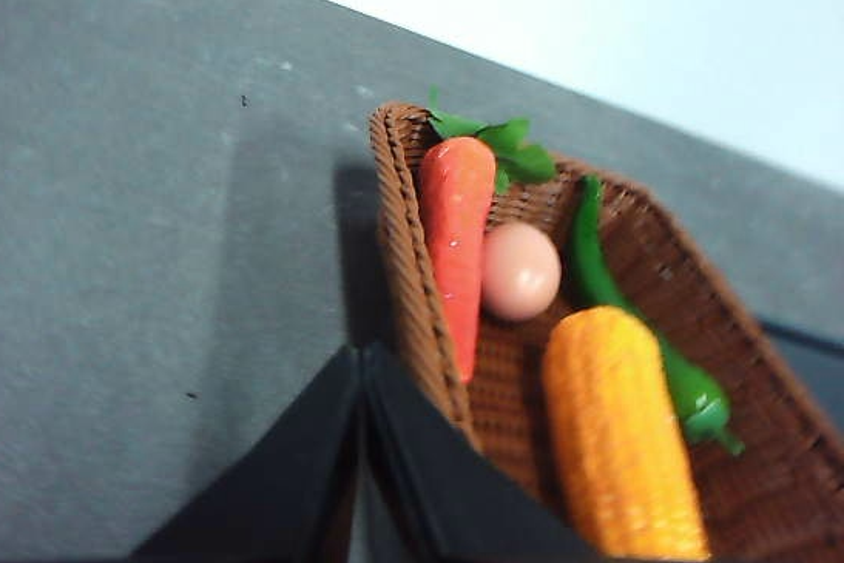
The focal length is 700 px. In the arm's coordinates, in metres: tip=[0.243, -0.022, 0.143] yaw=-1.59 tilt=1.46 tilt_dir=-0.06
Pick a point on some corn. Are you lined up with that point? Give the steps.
Corn: pixel (624, 437)
Spot straight below the gripper: below the image
Offset right in the image ≈ 0.129 m
Offset up in the image ≈ 0.090 m
Image right, in the arm's axes = (cos(yaw), sin(yaw)) = (cos(-1.59), sin(-1.59)) = (-0.019, -1.000)
Image up, in the arm's axes = (-sin(yaw), cos(yaw)) = (1.000, -0.019)
Move = offset right × image right + offset up × image up = 0.129 × (-0.019, -1.000) + 0.090 × (1.000, -0.019) = (0.088, -0.131) m
Goal = tip + move = (0.243, -0.022) + (0.088, -0.131) = (0.331, -0.153) m
Length of the move = √(0.088² + (-0.131)²) = 0.158 m
Lined up (within 0.02 m)? 0.158 ≥ 0.02, so no
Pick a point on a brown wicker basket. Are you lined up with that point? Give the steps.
Brown wicker basket: pixel (400, 229)
Spot straight below the gripper: below the image
Offset right in the image ≈ 0.038 m
Offset up in the image ≈ 0.157 m
Image right, in the arm's axes = (cos(yaw), sin(yaw)) = (cos(-1.59), sin(-1.59)) = (-0.019, -1.000)
Image up, in the arm's axes = (-sin(yaw), cos(yaw)) = (1.000, -0.019)
Move = offset right × image right + offset up × image up = 0.038 × (-0.019, -1.000) + 0.157 × (1.000, -0.019) = (0.156, -0.041) m
Goal = tip + move = (0.243, -0.022) + (0.156, -0.041) = (0.399, -0.063) m
Length of the move = √(0.156² + (-0.041)²) = 0.161 m
Lined up (within 0.02 m)? 0.161 ≥ 0.02, so no
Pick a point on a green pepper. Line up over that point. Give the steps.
Green pepper: pixel (693, 392)
Spot straight below the gripper: below the image
Offset right in the image ≈ 0.185 m
Offset up in the image ≈ 0.140 m
Image right, in the arm's axes = (cos(yaw), sin(yaw)) = (cos(-1.59), sin(-1.59)) = (-0.019, -1.000)
Image up, in the arm's axes = (-sin(yaw), cos(yaw)) = (1.000, -0.019)
Move = offset right × image right + offset up × image up = 0.185 × (-0.019, -1.000) + 0.140 × (1.000, -0.019) = (0.136, -0.188) m
Goal = tip + move = (0.243, -0.022) + (0.136, -0.188) = (0.379, -0.210) m
Length of the move = √(0.136² + (-0.188)²) = 0.232 m
Lined up before the move (within 0.02 m)? 0.232 ≥ 0.02, so no
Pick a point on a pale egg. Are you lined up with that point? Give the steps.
Pale egg: pixel (520, 272)
Spot straight below the gripper: below the image
Offset right in the image ≈ 0.109 m
Offset up in the image ≈ 0.187 m
Image right, in the arm's axes = (cos(yaw), sin(yaw)) = (cos(-1.59), sin(-1.59)) = (-0.019, -1.000)
Image up, in the arm's axes = (-sin(yaw), cos(yaw)) = (1.000, -0.019)
Move = offset right × image right + offset up × image up = 0.109 × (-0.019, -1.000) + 0.187 × (1.000, -0.019) = (0.185, -0.113) m
Goal = tip + move = (0.243, -0.022) + (0.185, -0.113) = (0.428, -0.135) m
Length of the move = √(0.185² + (-0.113)²) = 0.217 m
Lined up (within 0.02 m)? 0.217 ≥ 0.02, so no
